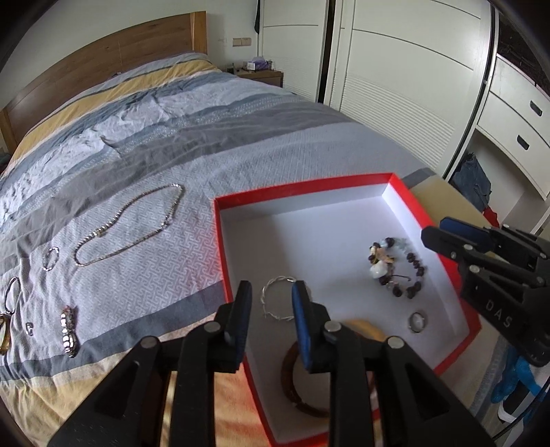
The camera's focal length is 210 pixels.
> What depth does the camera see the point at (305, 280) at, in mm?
179 mm
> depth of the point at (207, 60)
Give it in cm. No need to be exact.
100 cm
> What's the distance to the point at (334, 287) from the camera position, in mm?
176 mm
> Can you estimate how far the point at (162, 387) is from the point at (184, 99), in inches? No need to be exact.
28 in
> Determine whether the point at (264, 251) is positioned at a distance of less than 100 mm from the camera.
No
